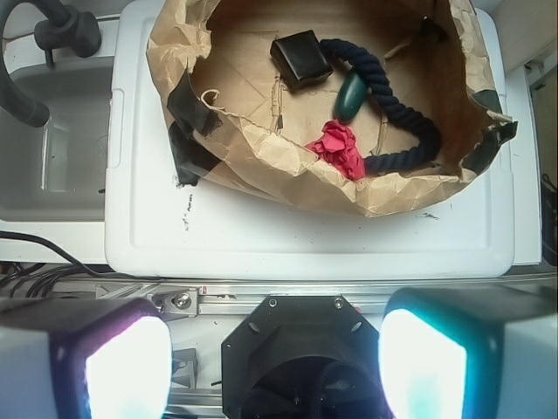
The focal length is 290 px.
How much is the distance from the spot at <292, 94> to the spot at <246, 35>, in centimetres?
approx 7.9 centimetres
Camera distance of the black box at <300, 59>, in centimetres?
Close to 26.9 centimetres.
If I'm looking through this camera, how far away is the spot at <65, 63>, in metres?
0.330 metres from the camera.
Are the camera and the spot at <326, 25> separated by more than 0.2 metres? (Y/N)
Y
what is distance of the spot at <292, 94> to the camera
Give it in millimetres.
About 285 millimetres.
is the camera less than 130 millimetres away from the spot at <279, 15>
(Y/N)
N
